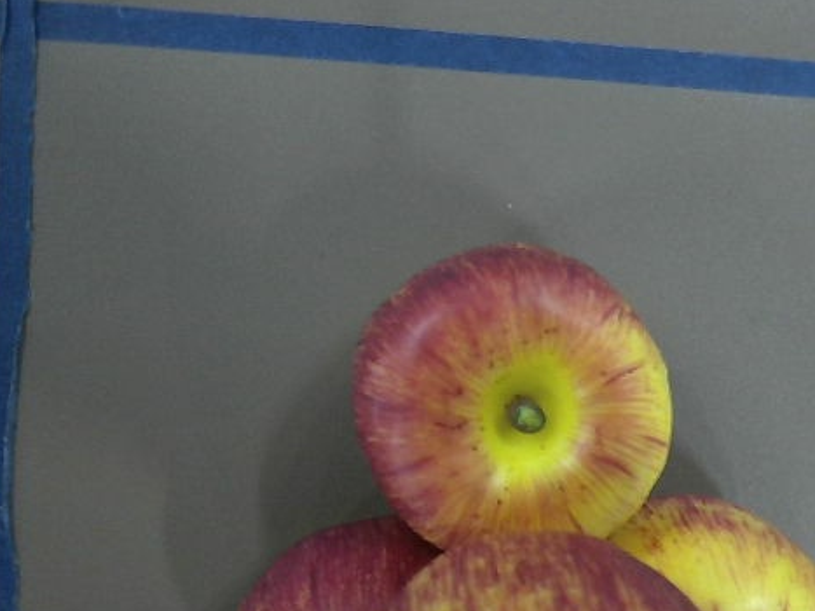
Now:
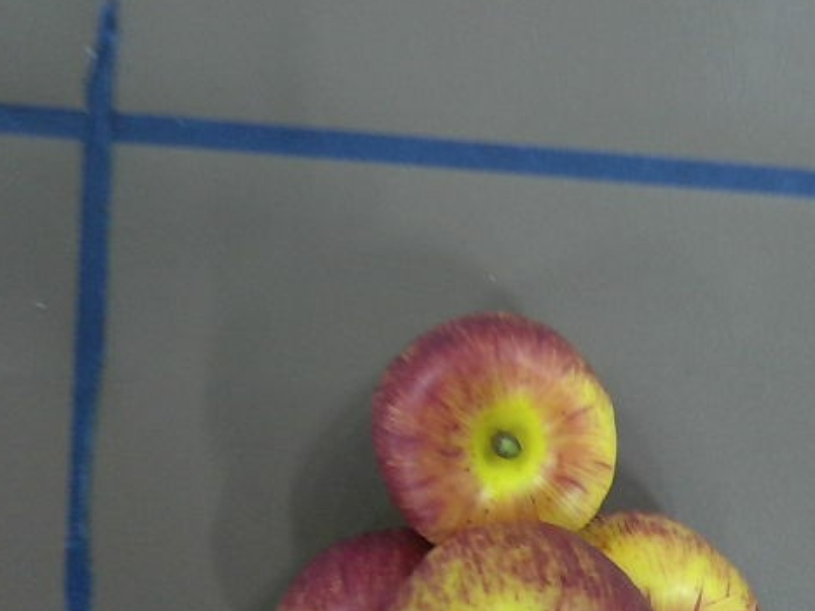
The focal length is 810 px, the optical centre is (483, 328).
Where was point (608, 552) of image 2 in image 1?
[660, 556]
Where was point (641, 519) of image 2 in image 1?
[700, 508]
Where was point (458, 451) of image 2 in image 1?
[462, 423]
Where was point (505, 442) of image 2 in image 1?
[525, 411]
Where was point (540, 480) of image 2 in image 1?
[571, 462]
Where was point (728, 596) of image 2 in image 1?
out of view
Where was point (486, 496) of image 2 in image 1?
[498, 483]
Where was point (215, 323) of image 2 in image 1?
[165, 264]
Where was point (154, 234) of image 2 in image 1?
[89, 153]
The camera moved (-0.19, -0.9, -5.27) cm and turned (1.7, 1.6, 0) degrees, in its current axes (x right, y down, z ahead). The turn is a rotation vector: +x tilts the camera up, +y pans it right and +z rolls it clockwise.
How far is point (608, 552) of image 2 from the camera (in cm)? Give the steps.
Match in image 1: (660, 556)
Lens distortion: small
With the camera's turn undone = (660, 556) rotated by (-1.7, -1.6, 0) degrees = (638, 581)
Disparity in x = 638 - 608 = 30 px
Pixels from centre = 638 - 483 = 155 px
Depth = (focal length * move right - pixels from centre * move ahead) / disparity = (810 * (-0.19) - 155 * (-5.27)) / 30 = (-153.9 - (-816.85)) / 30 = 662.95 / 30 = 22.1 cm
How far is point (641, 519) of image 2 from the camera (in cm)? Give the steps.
Match in image 1: (700, 508)
Lens distortion: small
With the camera's turn undone = (700, 508) rotated by (-1.7, -1.6, 0) degrees = (677, 532)
Disparity in x = 677 - 641 = 36 px
Pixels from centre = 677 - 483 = 194 px
Depth = (focal length * move right - pixels from centre * move ahead) / disparity = (810 * (-0.19) - 194 * (-5.27)) / 36 = (-153.9 - (-1022.38)) / 36 = 868.48 / 36 = 24.1 cm
